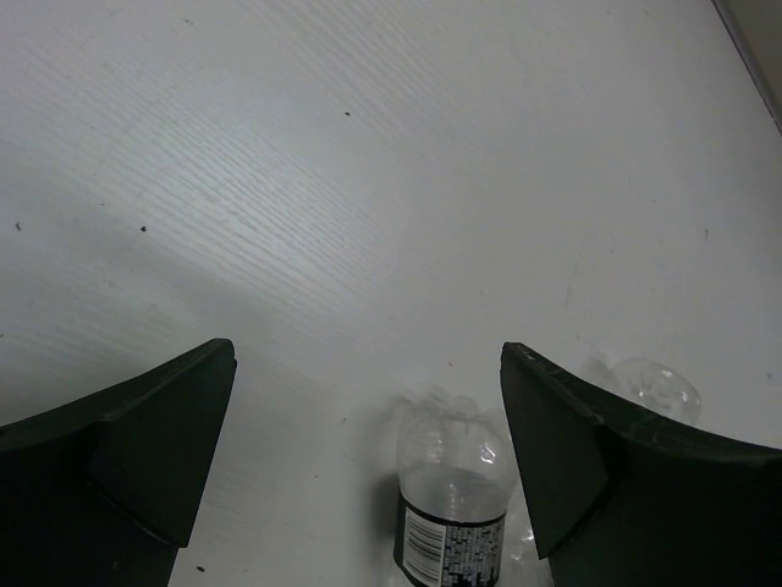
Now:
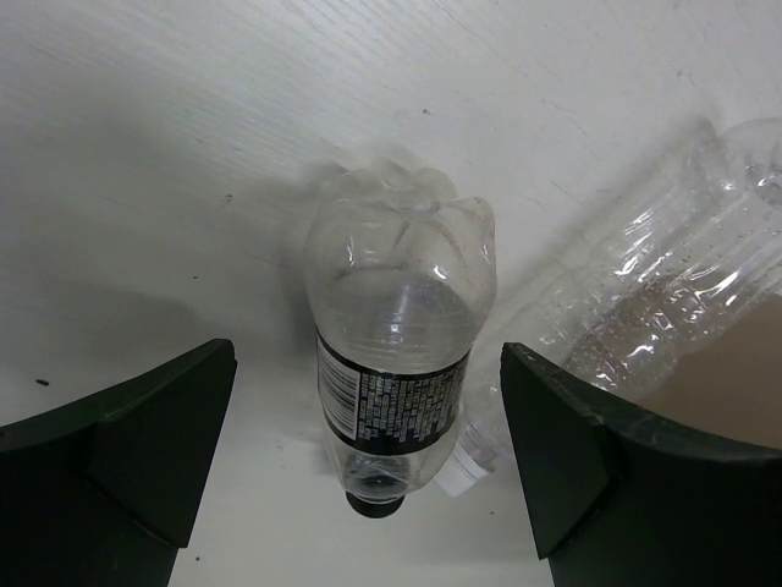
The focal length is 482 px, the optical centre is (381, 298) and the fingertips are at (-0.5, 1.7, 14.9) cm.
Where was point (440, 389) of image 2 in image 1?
[495, 536]
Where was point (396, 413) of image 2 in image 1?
[470, 558]
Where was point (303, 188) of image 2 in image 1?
[385, 413]
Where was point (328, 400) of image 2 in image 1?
[412, 559]
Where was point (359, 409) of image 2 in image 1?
[444, 558]
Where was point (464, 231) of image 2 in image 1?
[491, 430]
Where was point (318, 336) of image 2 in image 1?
[407, 507]
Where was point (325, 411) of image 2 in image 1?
[408, 572]
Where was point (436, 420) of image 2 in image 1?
[493, 565]
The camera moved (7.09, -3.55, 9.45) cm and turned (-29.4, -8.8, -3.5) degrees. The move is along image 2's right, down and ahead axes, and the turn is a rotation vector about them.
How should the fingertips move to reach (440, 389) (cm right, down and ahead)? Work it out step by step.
In image 1: (495, 536)
Lens distortion: small
With the camera's turn undone = (495, 536) rotated by (29.4, 8.8, 3.5) degrees = (554, 284)
Shift in x = 554 - 440 = 114 px
Pixels from centre = 554 - 381 = 173 px
Depth = (focal length * move right - pixels from centre * move ahead) / shift = (482 * 7.09 - 173 * 9.45) / 114 = (3417.38 - 1634.85) / 114 = 1782.53 / 114 = 15.6 cm
Right of the camera = (x - centre x) * depth / focal length = (440 - 381) * 15.6 / 482 = 1.9 cm
Down from the camera = (y - centre y) * depth / focal length = (389 - 298) * 15.6 / 482 = 2.9 cm
From the fingertips = (right, down, depth) - fingertips = (1.9, 2.9, 15.6) - (-0.5, 1.7, 14.9) = (2.4, 1.2, 0.7) cm
Is that point where the fingertips would close? maybe
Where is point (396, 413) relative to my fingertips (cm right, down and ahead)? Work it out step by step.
In image 1: (470, 558)
Lens distortion: small
With the camera's turn undone = (470, 558) rotated by (29.4, 8.8, 3.5) degrees = (527, 299)
Shift in x = 527 - 396 = 131 px
Pixels from centre = 527 - 381 = 146 px
Depth = (focal length * move right - pixels from centre * move ahead) / shift = (482 * 7.09 - 146 * 9.45) / 131 = (3417.38 - 1379.7) / 131 = 2037.68 / 131 = 15.6 cm
Right of the camera = (x - centre x) * depth / focal length = (396 - 381) * 15.6 / 482 = 0.5 cm
Down from the camera = (y - centre y) * depth / focal length = (413 - 298) * 15.6 / 482 = 3.7 cm
From the fingertips = (right, down, depth) - fingertips = (0.5, 3.7, 15.6) - (-0.5, 1.7, 14.9) = (1.0, 2.0, 0.7) cm
Is that point where the fingertips would close? no
